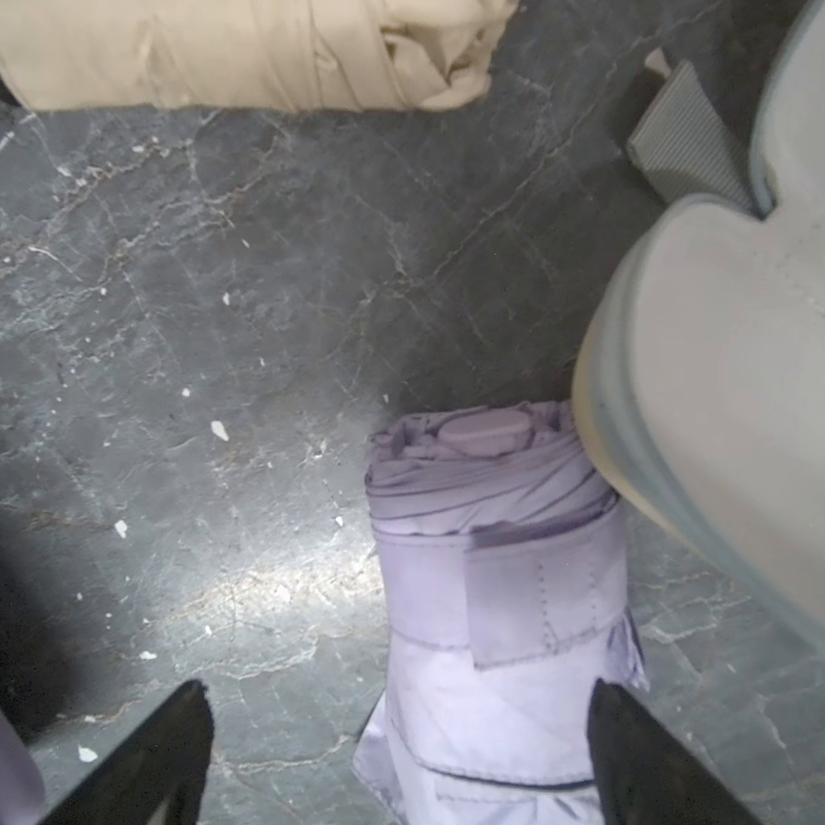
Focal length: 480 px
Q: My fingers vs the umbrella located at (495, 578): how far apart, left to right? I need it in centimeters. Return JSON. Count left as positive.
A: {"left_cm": -2.1}
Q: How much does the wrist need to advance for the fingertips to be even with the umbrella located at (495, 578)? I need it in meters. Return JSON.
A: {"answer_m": 0.027}
